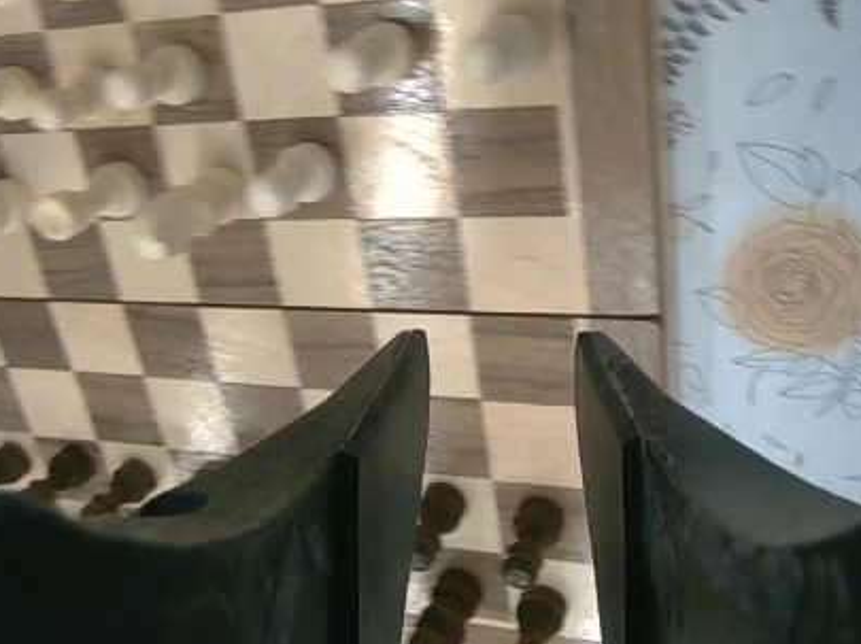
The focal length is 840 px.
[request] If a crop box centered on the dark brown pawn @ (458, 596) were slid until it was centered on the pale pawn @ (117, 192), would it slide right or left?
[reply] left
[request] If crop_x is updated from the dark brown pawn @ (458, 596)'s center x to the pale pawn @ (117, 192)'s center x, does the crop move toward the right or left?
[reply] left
